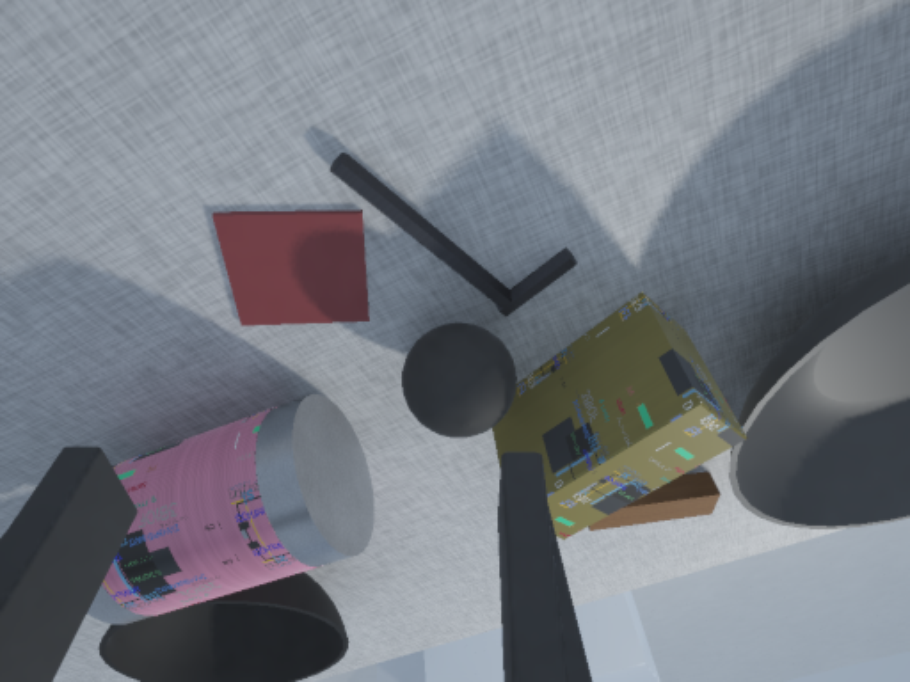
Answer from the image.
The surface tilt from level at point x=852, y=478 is 45 deg.
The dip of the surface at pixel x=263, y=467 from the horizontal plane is 69 deg.
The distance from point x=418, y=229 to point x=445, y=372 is 2 inches.
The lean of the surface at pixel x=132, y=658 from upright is 19 deg.
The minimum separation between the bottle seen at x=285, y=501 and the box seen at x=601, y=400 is 2 inches.
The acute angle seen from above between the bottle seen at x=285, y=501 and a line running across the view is 21 deg.
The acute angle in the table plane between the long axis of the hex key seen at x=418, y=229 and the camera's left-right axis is 47 deg.
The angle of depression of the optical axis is 46 deg.
